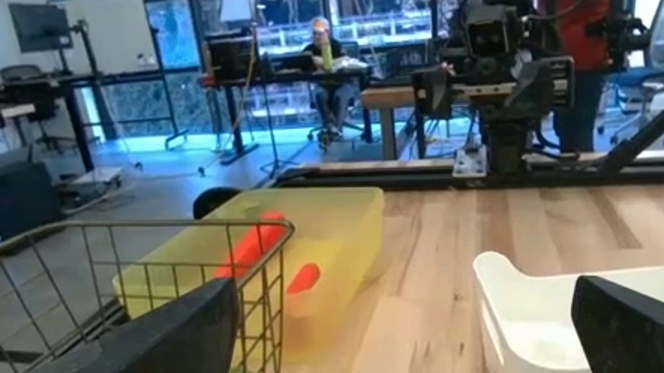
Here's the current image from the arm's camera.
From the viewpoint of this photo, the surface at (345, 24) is 430.4 cm away.
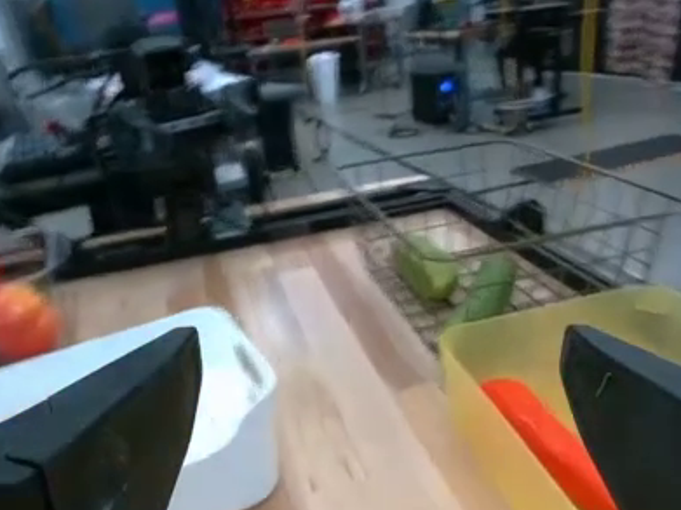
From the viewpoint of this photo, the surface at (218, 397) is 36.6 cm away.
